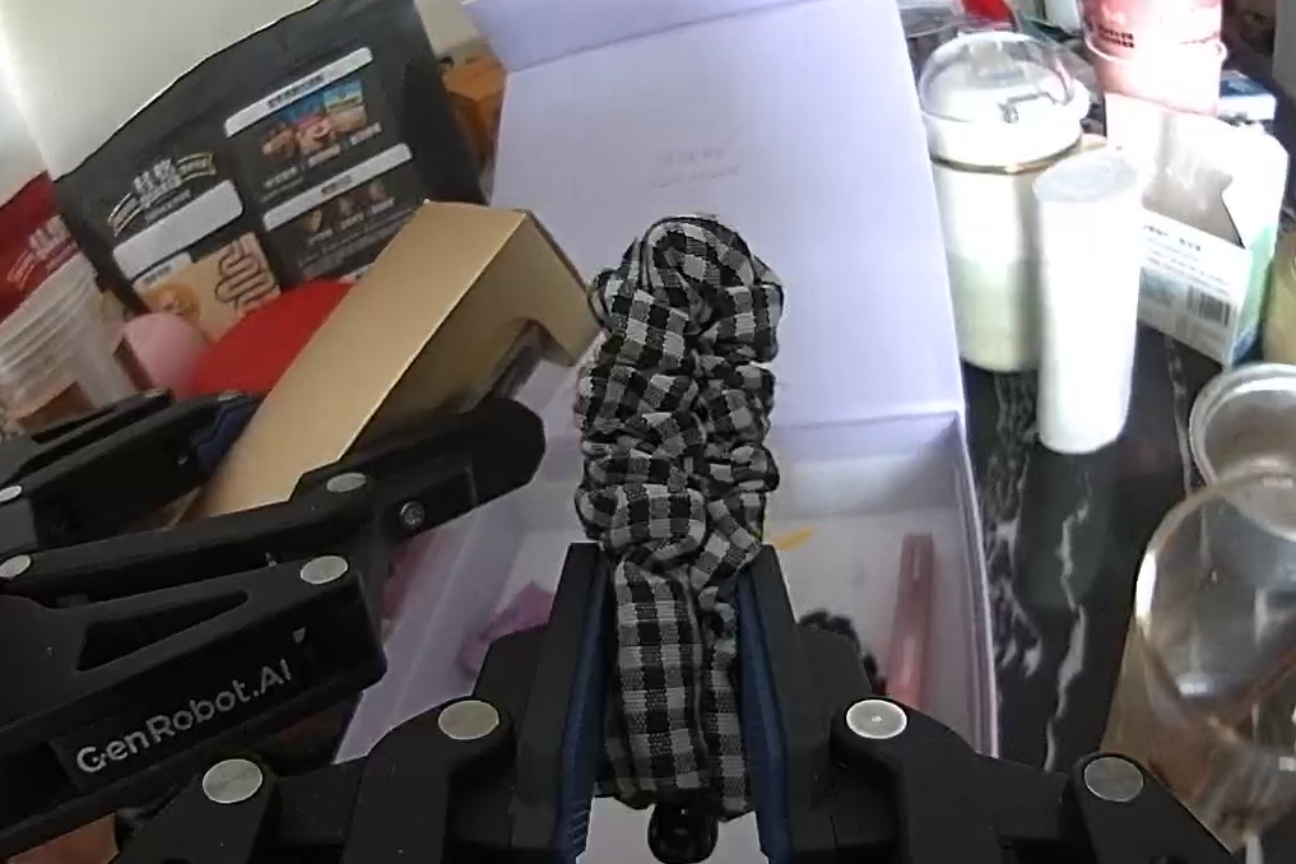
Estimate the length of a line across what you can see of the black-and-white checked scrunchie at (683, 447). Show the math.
Physical span ≈ 2.6 cm
Opposite edges: (587, 537), (762, 542)
Span in pixels = √((762 - 587)² + (542 - 537)²) = 175 px
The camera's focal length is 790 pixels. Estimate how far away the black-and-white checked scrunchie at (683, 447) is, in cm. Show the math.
Depth = focal length · physical span / span in pixels = 790 · 2.6 / 175 = 11.7 cm
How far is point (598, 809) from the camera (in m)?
0.261
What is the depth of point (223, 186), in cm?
35.6
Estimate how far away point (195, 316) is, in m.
0.366
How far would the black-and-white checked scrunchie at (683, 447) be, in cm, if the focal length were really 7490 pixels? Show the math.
Depth = focal length · physical span / span in pixels = 7490 · 2.6 / 175 = 111.3 cm
